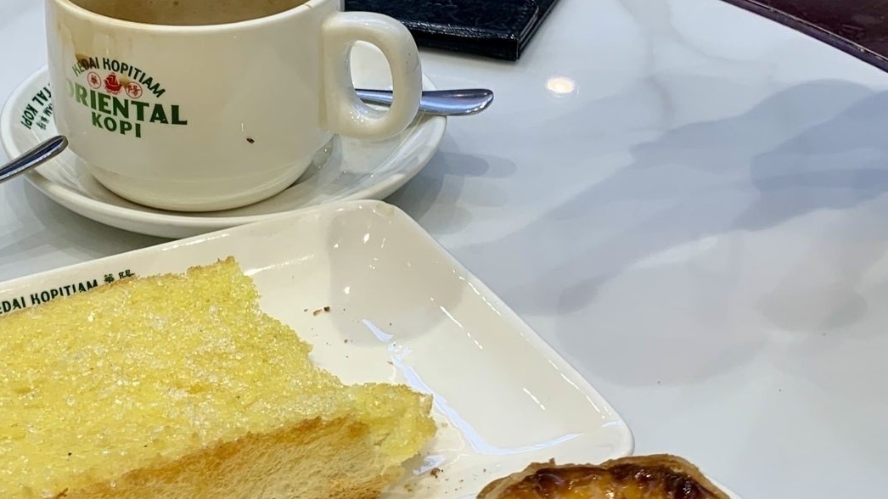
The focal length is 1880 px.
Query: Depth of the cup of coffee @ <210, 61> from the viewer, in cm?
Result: Maybe 51.1 centimetres.
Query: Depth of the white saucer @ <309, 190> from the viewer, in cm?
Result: Maybe 55.0 centimetres.
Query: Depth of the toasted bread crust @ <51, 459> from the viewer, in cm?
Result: Maybe 41.6 centimetres.
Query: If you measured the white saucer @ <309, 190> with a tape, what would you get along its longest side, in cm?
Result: I'd say 12.3 centimetres.
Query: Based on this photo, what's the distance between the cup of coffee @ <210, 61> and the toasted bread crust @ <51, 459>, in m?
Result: Somewhere around 0.137 metres.
